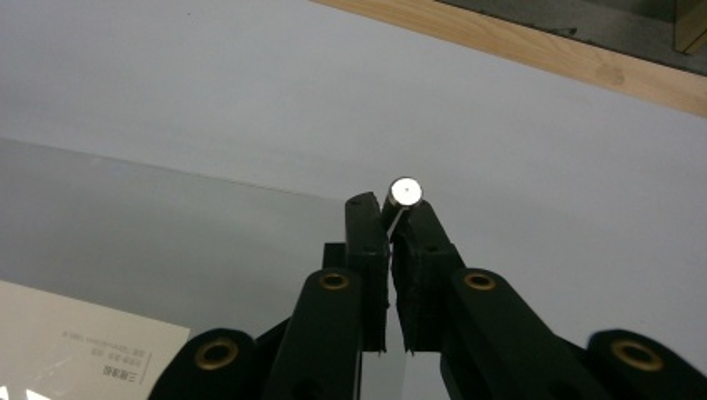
Is it the spot at pixel (631, 317) or the spot at pixel (521, 85) that's closer to the camera?

The spot at pixel (631, 317) is the nearer one.

How much more depth does the spot at pixel (204, 155) have than the spot at pixel (34, 360)?

Something like 5.7 cm.

What depth does the camera see the spot at pixel (454, 205) at?

23.4 cm.

Give the depth of the spot at pixel (499, 175) relative to the camera.

Looks like 24.4 cm.

